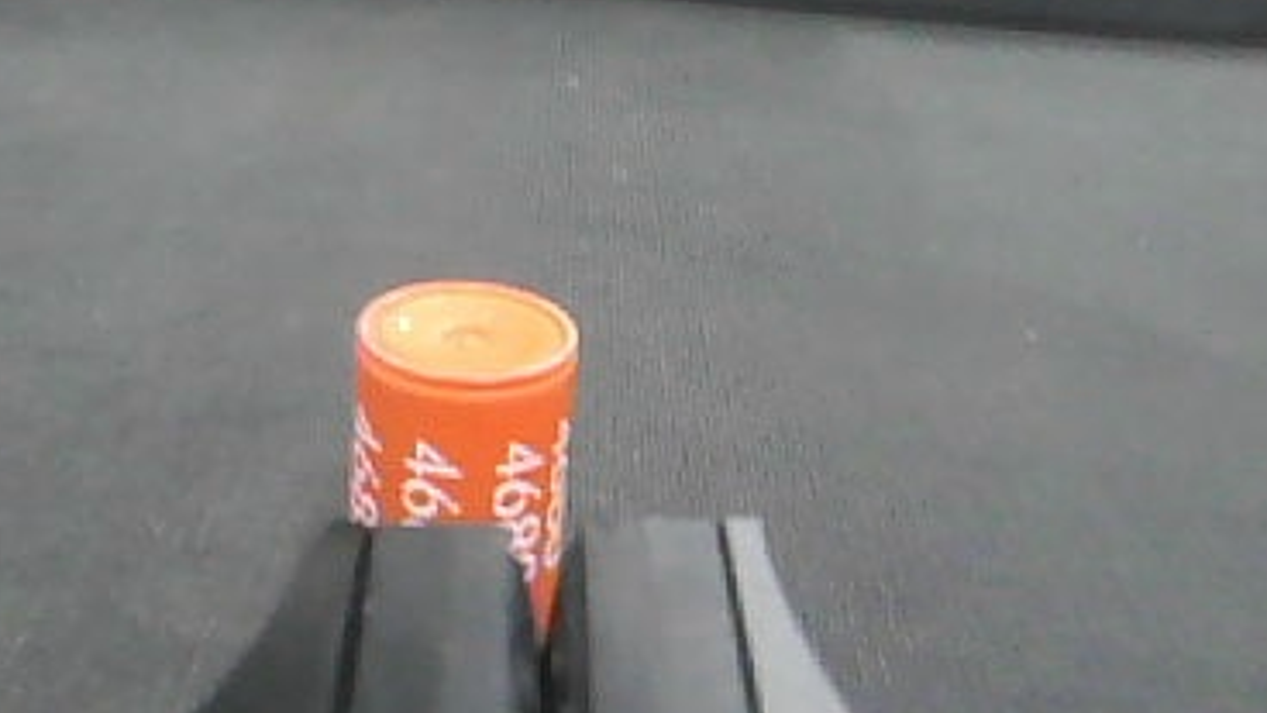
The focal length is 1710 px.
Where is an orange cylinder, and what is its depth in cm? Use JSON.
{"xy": [469, 363], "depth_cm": 34.2}
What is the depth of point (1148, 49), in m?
0.884
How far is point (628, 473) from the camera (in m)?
0.463
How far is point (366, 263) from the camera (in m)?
0.583
